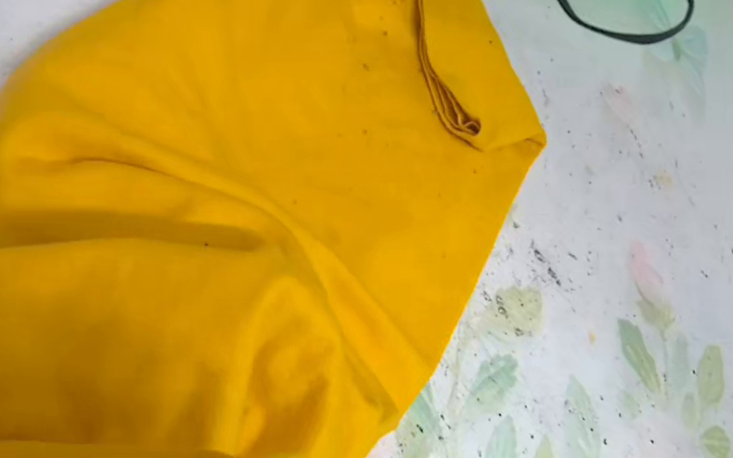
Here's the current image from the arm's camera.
Estimate the camera's range to the yellow t-shirt at [154, 187].
(1) 0.066 m (2) 0.155 m (3) 0.101 m (4) 0.236 m
=> (4)
what is distance of the spot at pixel [35, 287] to the camera
(1) 0.174 m (2) 0.041 m (3) 0.084 m (4) 0.020 m
=> (1)
which is deeper the spot at pixel [277, 84] or the spot at pixel [211, 217]
(1) the spot at pixel [277, 84] (2) the spot at pixel [211, 217]
=> (1)
